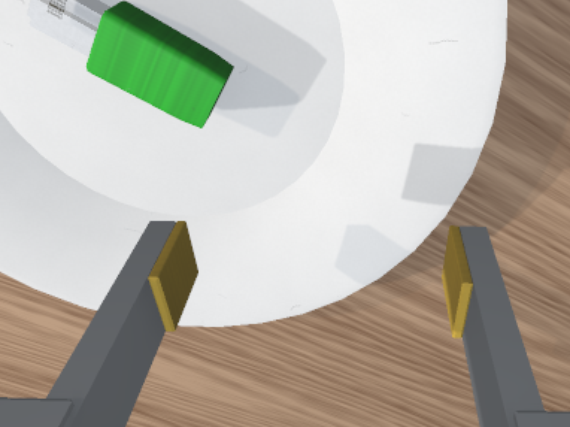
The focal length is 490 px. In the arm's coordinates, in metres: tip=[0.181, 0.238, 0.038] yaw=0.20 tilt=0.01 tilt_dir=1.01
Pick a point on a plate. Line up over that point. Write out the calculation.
Plate: pixel (278, 156)
Going straight down, the gripper lands at: (327, 170)
Gap right in the image ≈ -0.015 m
Gap up in the image ≈ 0.004 m
Image right, in the arm's axes = (cos(yaw), sin(yaw)) = (cos(0.20), sin(0.20)) = (0.980, 0.199)
Image up, in the arm's axes = (-sin(yaw), cos(yaw)) = (-0.199, 0.980)
Move = gap right × image right + gap up × image up = -0.015 × (0.980, 0.199) + 0.004 × (-0.199, 0.980) = (-0.015, 0.001) m
New position = tip + move = (0.181, 0.238) + (-0.015, 0.001) = (0.166, 0.239) m
Length of the move = √((-0.015)² + 0.001²) = 0.015 m
Lined up before moving (within 0.02 m)? 0.015 < 0.02, so yes
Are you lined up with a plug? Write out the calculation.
Plug: pixel (133, 50)
Going straight down, the gripper lands at: (327, 170)
Gap right in the image ≈ -0.044 m
Gap up in the image ≈ 0.040 m
Image right, in the arm's axes = (cos(yaw), sin(yaw)) = (cos(0.20), sin(0.20)) = (0.980, 0.199)
Image up, in the arm's axes = (-sin(yaw), cos(yaw)) = (-0.199, 0.980)
Move = gap right × image right + gap up × image up = -0.044 × (0.980, 0.199) + 0.040 × (-0.199, 0.980) = (-0.051, 0.030) m
New position = tip + move = (0.181, 0.238) + (-0.051, 0.030) = (0.130, 0.268) m
Length of the move = √((-0.051)² + 0.030²) = 0.059 m
Lined up (within 0.02 m)? 0.059 ≥ 0.02, so no
